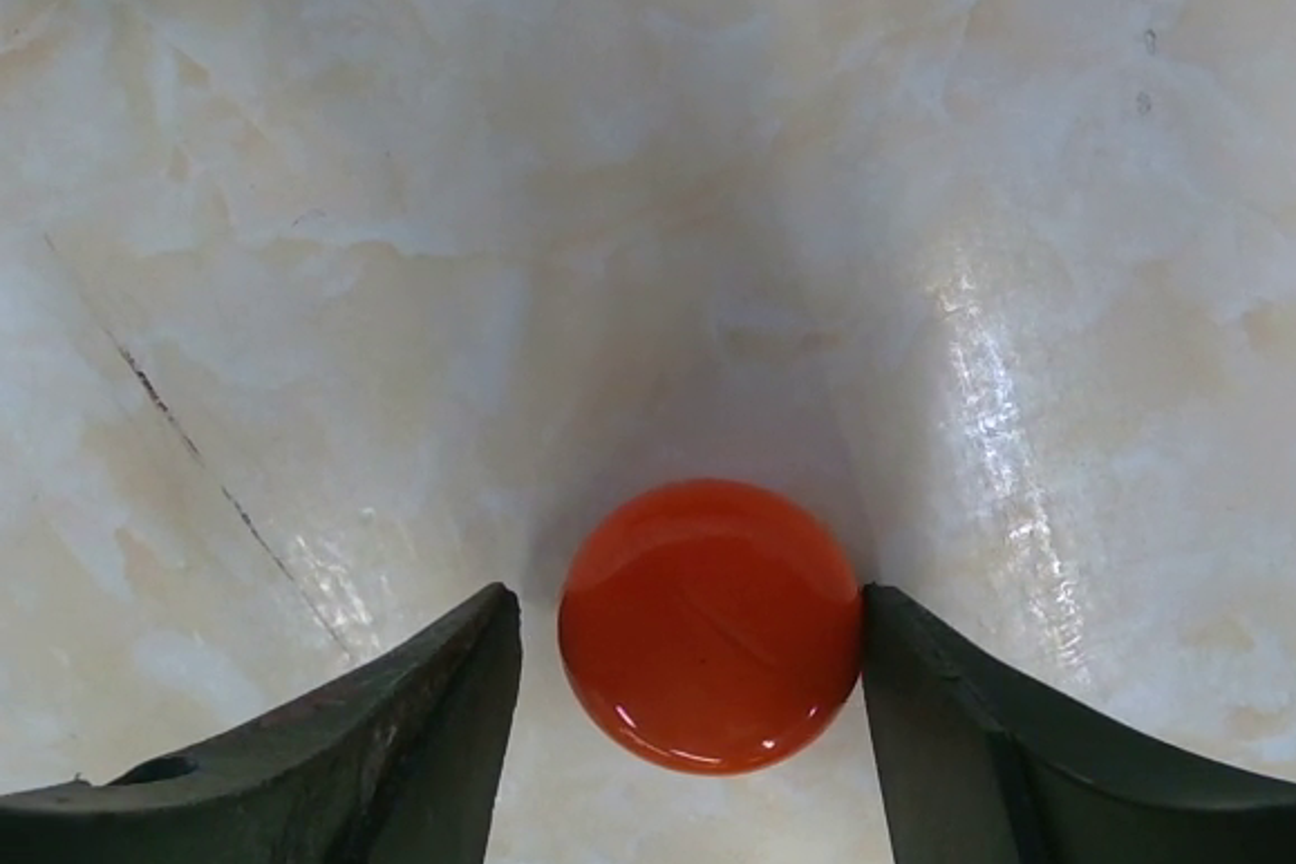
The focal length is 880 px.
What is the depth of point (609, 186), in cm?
13.6
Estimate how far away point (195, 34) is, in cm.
13.3
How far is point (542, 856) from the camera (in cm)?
17.0
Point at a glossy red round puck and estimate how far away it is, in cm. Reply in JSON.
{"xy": [710, 625], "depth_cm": 13.3}
